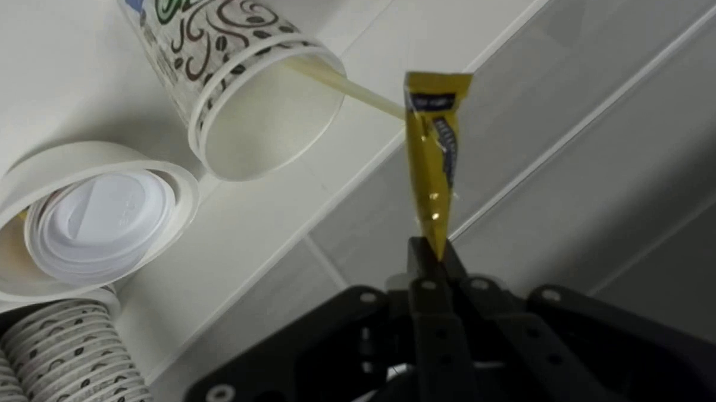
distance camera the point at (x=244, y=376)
About 89 millimeters

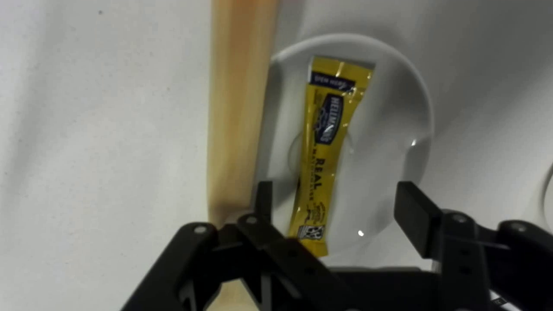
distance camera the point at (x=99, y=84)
About 131 millimeters

